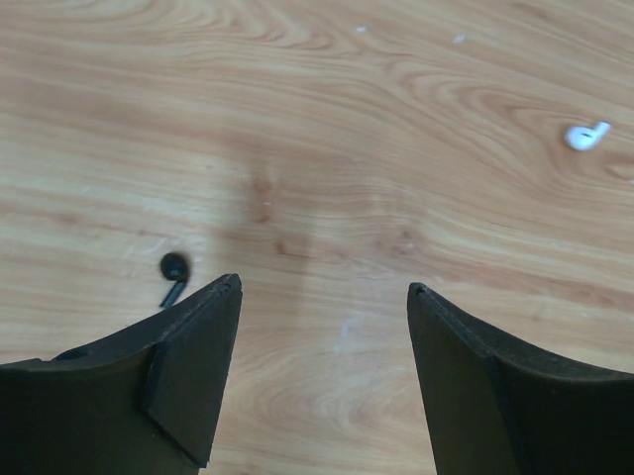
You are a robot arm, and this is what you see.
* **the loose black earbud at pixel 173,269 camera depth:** 211 mm
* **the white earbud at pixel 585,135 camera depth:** 257 mm
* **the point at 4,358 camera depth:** 201 mm
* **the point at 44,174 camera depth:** 202 mm
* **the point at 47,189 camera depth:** 202 mm
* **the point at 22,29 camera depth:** 198 mm
